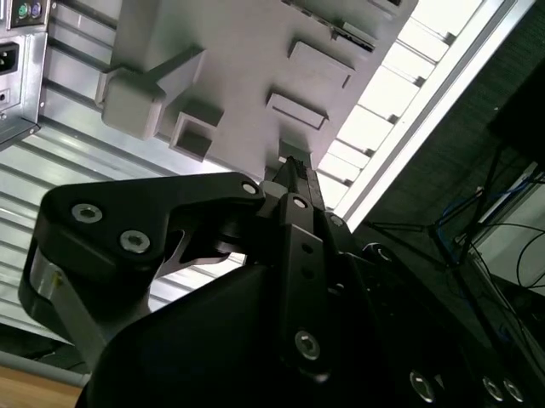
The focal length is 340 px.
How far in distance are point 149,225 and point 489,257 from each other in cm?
150.3

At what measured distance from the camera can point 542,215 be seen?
1.174 meters

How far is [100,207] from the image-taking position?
0.079m

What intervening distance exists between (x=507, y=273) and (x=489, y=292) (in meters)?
0.300

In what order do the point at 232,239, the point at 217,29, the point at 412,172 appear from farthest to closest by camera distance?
the point at 412,172 > the point at 217,29 > the point at 232,239

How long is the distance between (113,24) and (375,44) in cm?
22.3

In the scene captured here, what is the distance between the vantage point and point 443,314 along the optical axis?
3.78 inches

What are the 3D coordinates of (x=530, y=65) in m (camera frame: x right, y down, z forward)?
(0.807, -0.428, 1.041)

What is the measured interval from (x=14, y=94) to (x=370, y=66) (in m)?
0.322

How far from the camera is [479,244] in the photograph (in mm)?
1257

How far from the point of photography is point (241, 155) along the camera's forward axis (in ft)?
1.134

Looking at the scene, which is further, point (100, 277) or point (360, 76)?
point (360, 76)

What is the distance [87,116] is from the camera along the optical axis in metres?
0.336

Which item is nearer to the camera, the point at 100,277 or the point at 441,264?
the point at 100,277

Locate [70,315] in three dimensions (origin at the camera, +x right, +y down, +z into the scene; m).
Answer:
(-0.043, 0.025, 0.072)

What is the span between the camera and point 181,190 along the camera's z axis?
0.099 meters

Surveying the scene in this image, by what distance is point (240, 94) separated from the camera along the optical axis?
31.1cm
